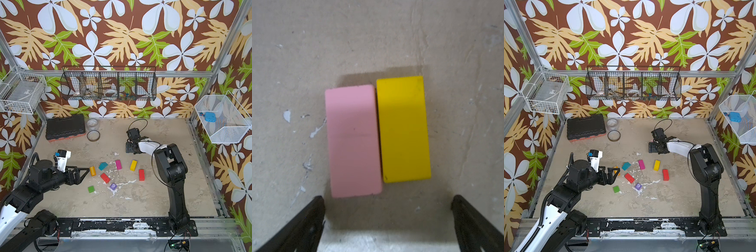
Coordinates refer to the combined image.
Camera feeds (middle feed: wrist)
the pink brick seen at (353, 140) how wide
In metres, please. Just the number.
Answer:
0.030
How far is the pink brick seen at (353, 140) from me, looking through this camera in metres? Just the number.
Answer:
0.087
